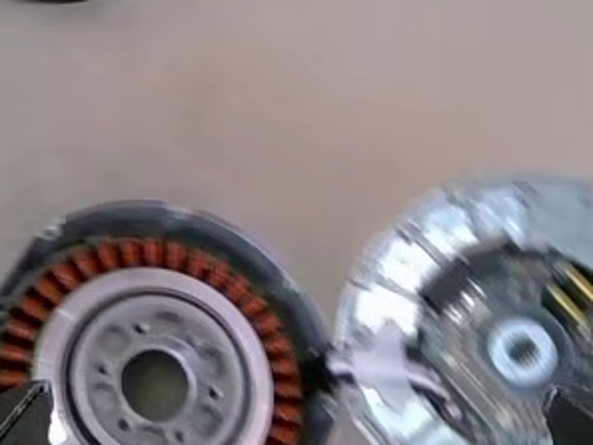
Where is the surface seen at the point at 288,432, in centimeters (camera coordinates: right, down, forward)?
(-0.2, 4.9, 18.2)

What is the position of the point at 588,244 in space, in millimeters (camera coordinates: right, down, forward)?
(64, 5, 183)

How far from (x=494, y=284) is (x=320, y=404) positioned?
0.162 feet

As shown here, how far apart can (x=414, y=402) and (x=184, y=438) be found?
0.054 m

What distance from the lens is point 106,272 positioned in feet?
0.609

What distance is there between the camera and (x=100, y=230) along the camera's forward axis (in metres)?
0.190

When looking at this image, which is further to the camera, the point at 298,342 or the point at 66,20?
the point at 66,20

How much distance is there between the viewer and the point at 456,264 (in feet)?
0.624

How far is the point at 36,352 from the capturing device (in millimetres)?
170

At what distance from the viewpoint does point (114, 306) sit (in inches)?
7.16

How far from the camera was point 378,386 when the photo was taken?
0.612 ft

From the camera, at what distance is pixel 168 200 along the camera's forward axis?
228mm

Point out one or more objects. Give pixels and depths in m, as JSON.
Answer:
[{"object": "lid", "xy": [520, 348], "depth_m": 0.182}]

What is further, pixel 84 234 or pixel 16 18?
pixel 16 18

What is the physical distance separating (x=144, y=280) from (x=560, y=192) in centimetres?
9.9

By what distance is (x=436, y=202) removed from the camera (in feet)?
0.643

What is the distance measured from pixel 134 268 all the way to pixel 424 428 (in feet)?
0.256
